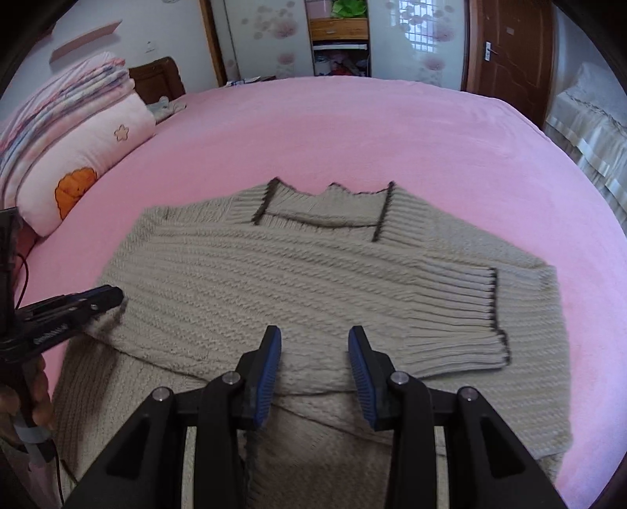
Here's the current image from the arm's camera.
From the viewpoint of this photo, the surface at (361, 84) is 75.7cm away.
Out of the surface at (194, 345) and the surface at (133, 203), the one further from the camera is the surface at (133, 203).
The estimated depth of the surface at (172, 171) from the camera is 39.9cm.
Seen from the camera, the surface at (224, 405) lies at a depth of 6.2cm.
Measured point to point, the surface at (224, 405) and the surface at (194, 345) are 10.1cm apart.
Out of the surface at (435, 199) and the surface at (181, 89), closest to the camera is the surface at (435, 199).
